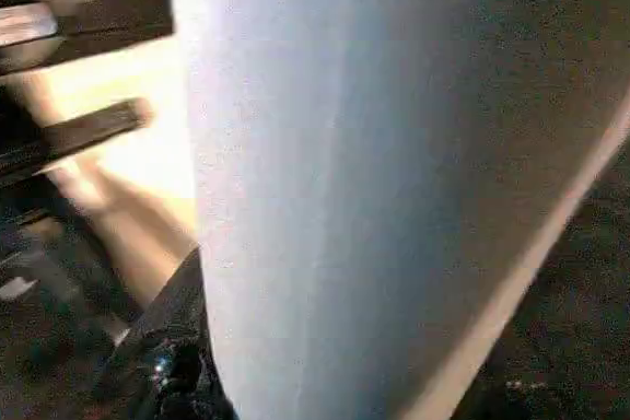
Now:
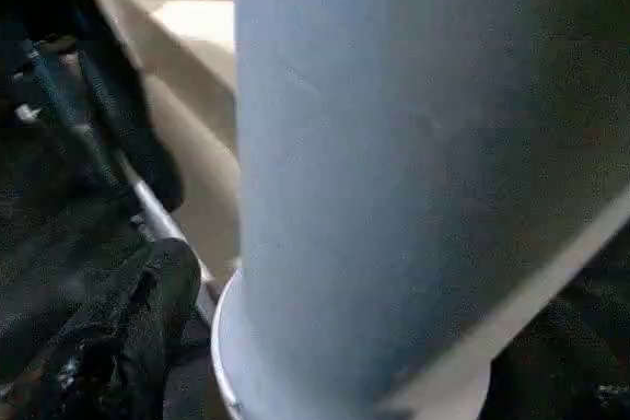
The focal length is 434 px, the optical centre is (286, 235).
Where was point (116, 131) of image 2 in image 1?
[83, 277]
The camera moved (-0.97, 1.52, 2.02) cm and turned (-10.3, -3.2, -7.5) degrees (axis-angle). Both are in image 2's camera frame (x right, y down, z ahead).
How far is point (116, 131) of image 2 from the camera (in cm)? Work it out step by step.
Same point in image 1: (83, 277)
Lens distortion: small
Corrected for the turn = (83, 277) rotated by (10.3, 3.2, 7.5) degrees = (112, 174)
Shift in y = 174 - 131 = 43 px
Pixels from centre = 174 - 235 = -61 px
Depth = (focal length * move down - pixels from centre * move ahead) / shift = (434 * 1.52 - (-61) * 2.02) / 43 = (659.68 - (-123.22)) / 43 = 782.9 / 43 = 18.2 cm
